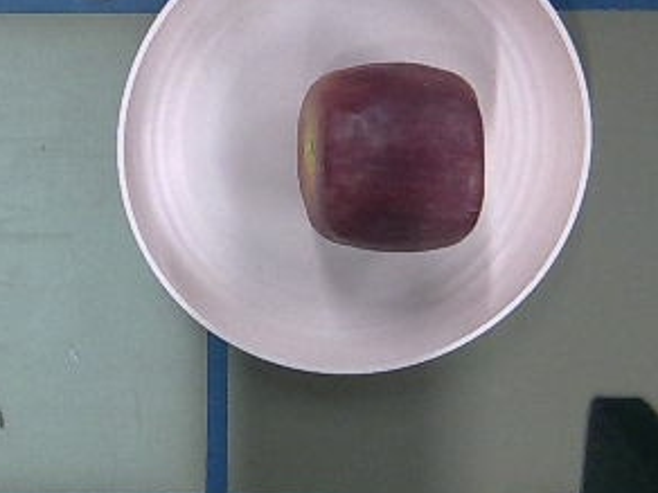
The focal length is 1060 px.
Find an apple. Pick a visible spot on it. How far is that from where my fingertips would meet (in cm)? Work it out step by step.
Where the fingertips would meet: at (265, 427), depth ≈ 15.9 cm
Apple: at (388, 131), depth ≈ 38.7 cm
Ahead = object depth - fingertip depth = 38.7 - 15.9 = 22.8 cm
Right of the fingertips ≈ 6.2 cm
Down from the fingertips ≈ -5.3 cm
Distance = sqrt(ahead^2 + right^2 + down^2) = sqrt(22.8^2 + 6.2^2 + (-5.3)^2) = 24.2 cm
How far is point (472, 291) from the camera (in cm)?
46.4
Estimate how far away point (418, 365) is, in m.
0.488
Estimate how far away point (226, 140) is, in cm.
45.9
